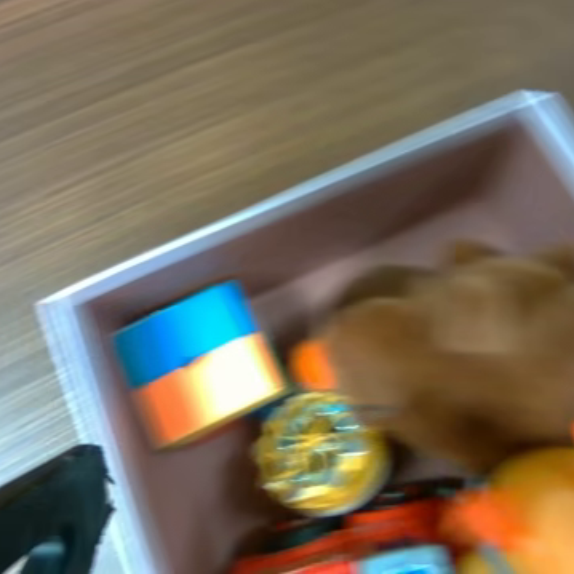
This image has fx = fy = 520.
sideways offset of the brown plush at (478, 355) from fingertips = 42 mm to the right
the brown plush at (478, 355) forward offset from the jaw tips along the gripper's pointing direction = 77 mm
